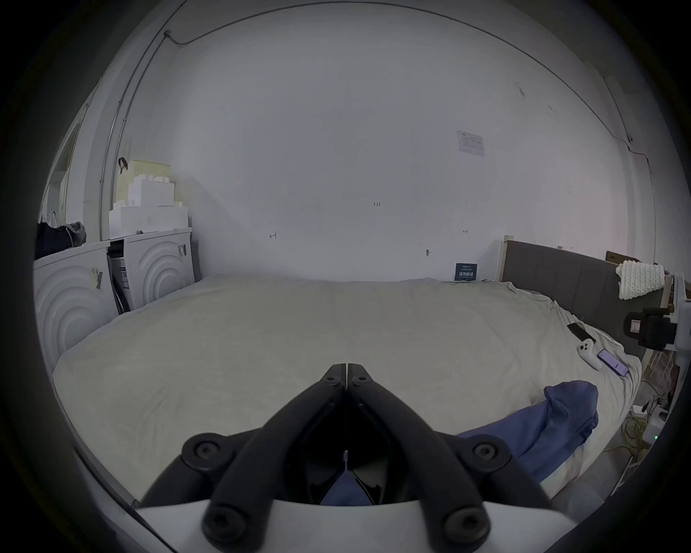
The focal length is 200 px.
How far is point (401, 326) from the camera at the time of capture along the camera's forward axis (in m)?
0.640

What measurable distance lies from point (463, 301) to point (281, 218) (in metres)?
1.111

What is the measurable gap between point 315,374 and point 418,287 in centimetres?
80.2

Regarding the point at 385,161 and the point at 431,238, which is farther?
the point at 431,238

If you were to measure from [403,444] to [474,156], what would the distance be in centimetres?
159.0

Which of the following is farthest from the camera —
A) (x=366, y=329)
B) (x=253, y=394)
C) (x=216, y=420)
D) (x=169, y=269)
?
(x=169, y=269)

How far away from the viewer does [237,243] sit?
123.5cm

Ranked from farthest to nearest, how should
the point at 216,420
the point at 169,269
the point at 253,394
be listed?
1. the point at 169,269
2. the point at 253,394
3. the point at 216,420

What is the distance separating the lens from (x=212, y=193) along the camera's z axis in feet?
3.780

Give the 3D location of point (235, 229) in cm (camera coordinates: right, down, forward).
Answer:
(-73.6, -32.0, 121.2)

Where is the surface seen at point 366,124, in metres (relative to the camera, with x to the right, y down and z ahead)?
(0.126, -0.949, 1.038)

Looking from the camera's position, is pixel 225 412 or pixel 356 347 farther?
pixel 356 347

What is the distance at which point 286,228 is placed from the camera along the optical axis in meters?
1.208

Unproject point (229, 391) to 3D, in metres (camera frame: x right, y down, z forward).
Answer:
(-0.241, 0.235, 0.333)

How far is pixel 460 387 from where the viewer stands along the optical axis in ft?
1.189

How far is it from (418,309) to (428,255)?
1.898 feet

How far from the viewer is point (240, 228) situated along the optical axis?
3.973 feet

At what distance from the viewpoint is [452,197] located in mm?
1138

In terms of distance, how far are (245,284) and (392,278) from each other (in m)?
0.872

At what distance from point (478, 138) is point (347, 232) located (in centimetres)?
118.1

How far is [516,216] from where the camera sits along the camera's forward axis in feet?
3.740

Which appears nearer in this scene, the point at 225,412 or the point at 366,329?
the point at 225,412

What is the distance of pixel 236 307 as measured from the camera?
728mm
